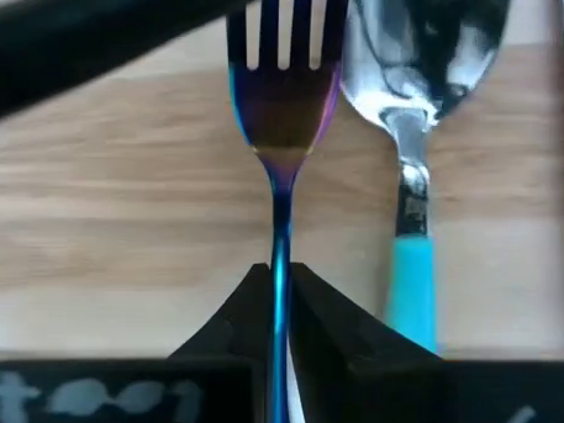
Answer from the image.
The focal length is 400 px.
Q: If I'm looking through this camera, how far away is the teal-handled spoon seen at (416, 162), in cm?
A: 10.9
Q: If I'm looking through this camera, how far away is the fork seen at (282, 105), in cm?
A: 9.8
Q: If I'm looking through this camera, how far away is the spot at (57, 115), in cm?
A: 10.9
Q: If I'm looking through this camera, how far away is the spot at (467, 146), in cm?
A: 11.3
Q: If I'm looking through this camera, how far away is the spot at (330, 299), in cm?
A: 8.3
Q: If I'm looking through this camera, how far away is the spot at (100, 285), in cm?
A: 12.8
Q: Which has the larger distance to the camera, the spot at (378, 299) or the spot at (423, 28)?
A: spot at (378, 299)
Q: What's the distance to the spot at (256, 320) from the camera position, in cm?
A: 7.2
